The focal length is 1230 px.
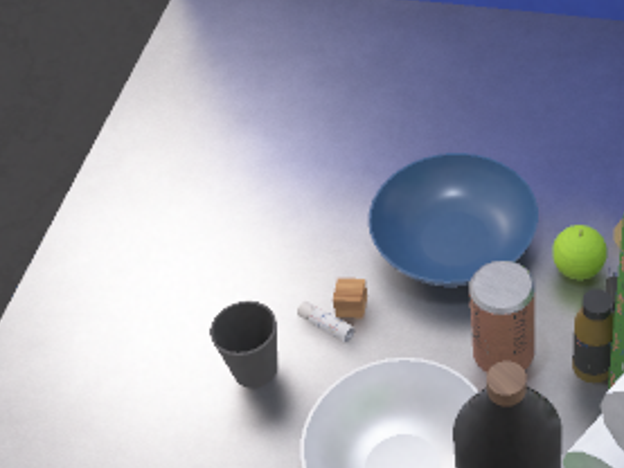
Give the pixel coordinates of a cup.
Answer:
(242, 336)

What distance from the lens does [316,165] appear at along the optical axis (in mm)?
1522

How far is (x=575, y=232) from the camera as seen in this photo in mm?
1332

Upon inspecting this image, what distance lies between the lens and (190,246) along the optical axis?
1466mm

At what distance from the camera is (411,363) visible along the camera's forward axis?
125.7 cm

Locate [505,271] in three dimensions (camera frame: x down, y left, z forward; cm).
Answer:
(3.8, -19.3, 123.0)

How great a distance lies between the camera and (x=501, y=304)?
1.21m

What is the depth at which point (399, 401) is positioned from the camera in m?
1.27

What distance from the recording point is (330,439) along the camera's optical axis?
4.108 ft

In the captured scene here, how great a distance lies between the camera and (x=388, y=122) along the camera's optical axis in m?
1.55

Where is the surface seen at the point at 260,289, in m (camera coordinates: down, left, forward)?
(0.061, 0.054, 1.413)
